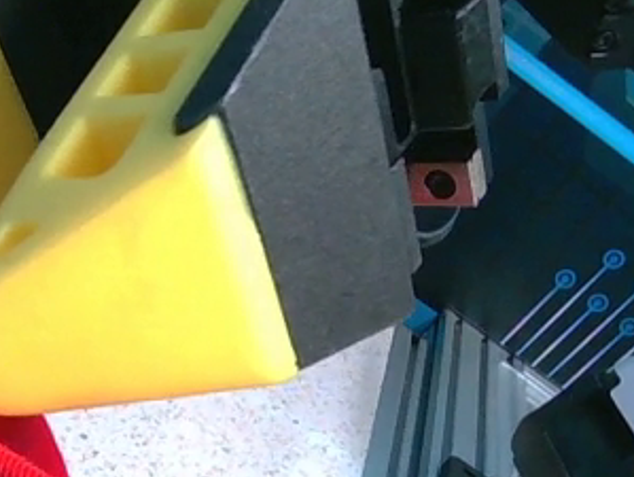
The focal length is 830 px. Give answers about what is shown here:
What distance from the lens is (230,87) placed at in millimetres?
89

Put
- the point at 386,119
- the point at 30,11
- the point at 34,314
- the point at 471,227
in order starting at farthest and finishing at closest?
the point at 471,227, the point at 30,11, the point at 386,119, the point at 34,314

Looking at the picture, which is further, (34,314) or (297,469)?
(297,469)

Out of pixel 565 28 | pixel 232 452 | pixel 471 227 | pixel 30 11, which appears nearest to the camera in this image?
pixel 30 11

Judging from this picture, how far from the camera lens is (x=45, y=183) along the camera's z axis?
9.3 cm

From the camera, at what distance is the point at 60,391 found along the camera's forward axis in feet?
0.302

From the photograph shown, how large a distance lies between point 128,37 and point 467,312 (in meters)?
0.673

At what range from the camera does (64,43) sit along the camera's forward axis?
0.155 metres

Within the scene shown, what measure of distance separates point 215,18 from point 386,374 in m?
0.533

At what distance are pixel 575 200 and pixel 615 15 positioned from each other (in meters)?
0.513

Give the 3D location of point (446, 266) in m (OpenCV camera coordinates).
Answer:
(0.114, 0.026, 0.741)

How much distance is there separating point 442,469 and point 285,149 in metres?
0.493

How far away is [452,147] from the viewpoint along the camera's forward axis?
0.485 ft

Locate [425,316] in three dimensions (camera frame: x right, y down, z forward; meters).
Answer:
(0.096, 0.071, 0.745)

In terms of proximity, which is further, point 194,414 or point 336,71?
point 194,414

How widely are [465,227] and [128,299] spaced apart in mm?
652

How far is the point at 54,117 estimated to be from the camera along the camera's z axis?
0.497 feet

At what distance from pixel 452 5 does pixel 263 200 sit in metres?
0.055

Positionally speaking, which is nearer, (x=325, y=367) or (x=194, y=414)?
(x=194, y=414)

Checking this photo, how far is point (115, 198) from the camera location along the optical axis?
0.282 ft

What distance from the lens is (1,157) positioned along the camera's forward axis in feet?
0.461

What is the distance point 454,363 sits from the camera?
0.688 meters

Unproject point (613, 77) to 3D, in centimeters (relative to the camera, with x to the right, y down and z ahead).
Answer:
(22.6, -12.2, 65.4)
